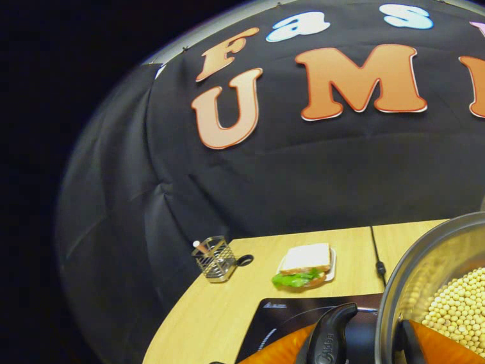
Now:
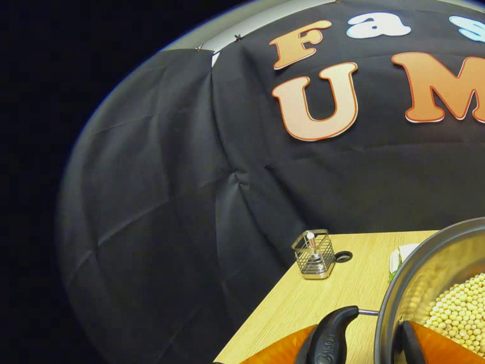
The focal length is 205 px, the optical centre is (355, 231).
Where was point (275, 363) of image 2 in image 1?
on the gripper
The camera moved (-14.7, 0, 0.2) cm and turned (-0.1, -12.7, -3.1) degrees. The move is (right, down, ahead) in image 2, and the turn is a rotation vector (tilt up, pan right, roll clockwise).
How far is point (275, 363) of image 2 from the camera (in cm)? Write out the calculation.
Match in image 1: it moves with the camera, so can't triangulate
Estimated depth ≈ 7.8 cm
